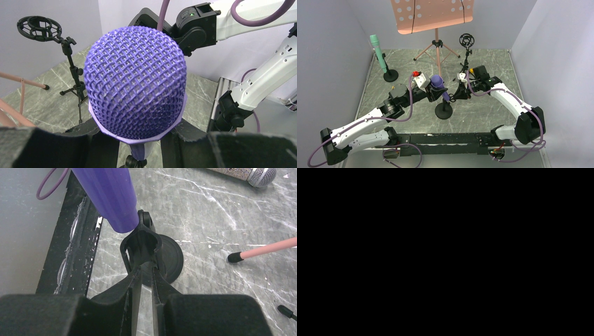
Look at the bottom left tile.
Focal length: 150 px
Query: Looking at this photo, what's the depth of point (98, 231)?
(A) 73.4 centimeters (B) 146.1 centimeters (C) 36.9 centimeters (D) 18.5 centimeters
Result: (C)
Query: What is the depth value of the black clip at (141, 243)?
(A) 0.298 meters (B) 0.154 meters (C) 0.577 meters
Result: (B)
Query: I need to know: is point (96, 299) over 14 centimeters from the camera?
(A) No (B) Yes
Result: (A)
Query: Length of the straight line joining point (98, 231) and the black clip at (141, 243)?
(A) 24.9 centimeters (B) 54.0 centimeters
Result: (A)
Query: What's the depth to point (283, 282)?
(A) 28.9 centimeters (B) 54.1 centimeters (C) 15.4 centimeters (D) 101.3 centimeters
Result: (A)
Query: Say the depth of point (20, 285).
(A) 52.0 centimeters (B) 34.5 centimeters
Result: (B)
